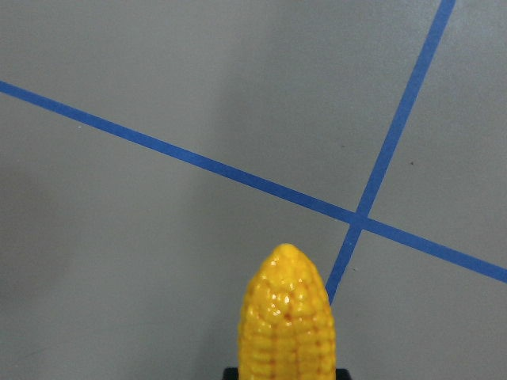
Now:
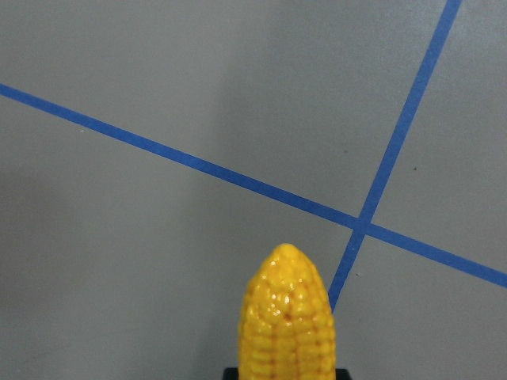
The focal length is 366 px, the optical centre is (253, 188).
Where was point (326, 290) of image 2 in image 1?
[325, 288]
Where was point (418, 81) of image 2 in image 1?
[415, 76]
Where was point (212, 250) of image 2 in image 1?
[209, 245]
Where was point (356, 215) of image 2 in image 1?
[353, 210]
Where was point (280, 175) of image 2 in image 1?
[276, 170]
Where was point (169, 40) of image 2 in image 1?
[166, 36]
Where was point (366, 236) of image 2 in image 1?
[363, 230]
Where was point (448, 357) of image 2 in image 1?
[446, 352]
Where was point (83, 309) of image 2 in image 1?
[81, 305]
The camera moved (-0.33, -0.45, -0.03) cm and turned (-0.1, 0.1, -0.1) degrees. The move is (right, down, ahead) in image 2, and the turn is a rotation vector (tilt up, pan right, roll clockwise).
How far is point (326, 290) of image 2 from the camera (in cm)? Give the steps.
In image 1: (325, 288)
Lens distortion: small
Without the rotation = (325, 288) rotated by (0.1, -0.1, 0.1) degrees = (324, 287)
Disparity in y = 287 - 290 = -3 px, too small to triangulate
Depth by eye: about 30.5 cm
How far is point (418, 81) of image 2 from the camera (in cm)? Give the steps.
In image 1: (415, 76)
Lens distortion: small
Without the rotation = (415, 76) rotated by (0.1, -0.1, 0.1) degrees = (415, 76)
Disparity in y = 76 - 81 = -5 px, too small to triangulate
Depth by eye: about 28.2 cm
